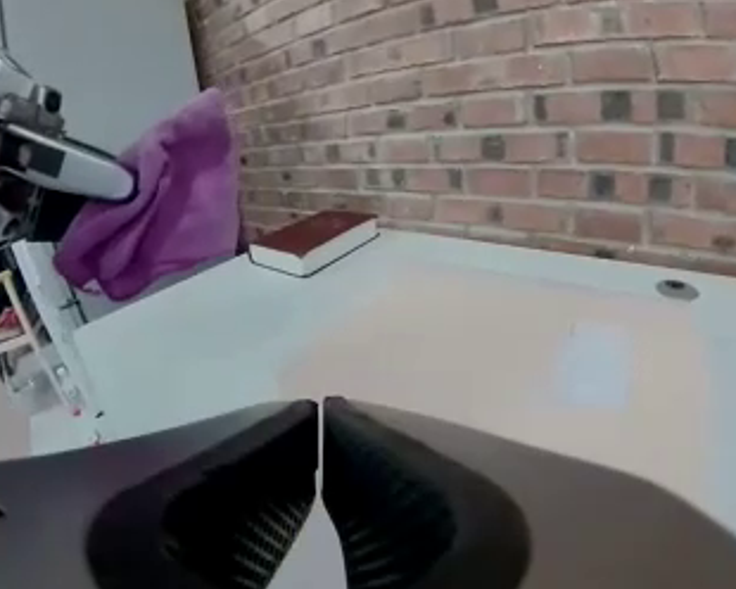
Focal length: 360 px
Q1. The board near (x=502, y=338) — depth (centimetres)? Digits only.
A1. 32.1

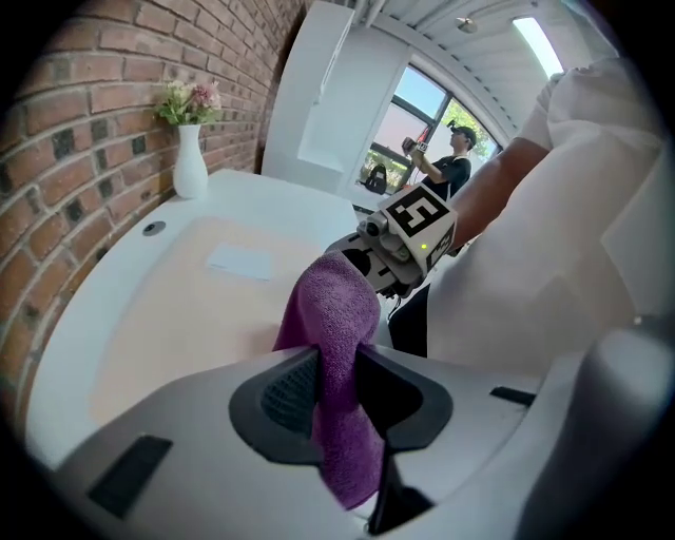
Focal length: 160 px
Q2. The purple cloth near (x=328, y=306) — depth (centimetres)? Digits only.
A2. 10.7

